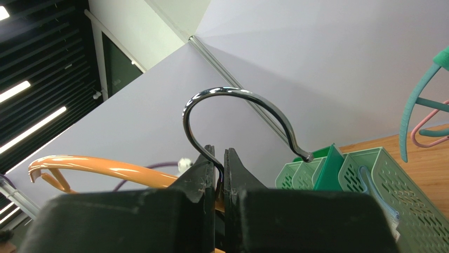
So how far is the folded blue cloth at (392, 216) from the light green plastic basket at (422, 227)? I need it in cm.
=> 11.7cm
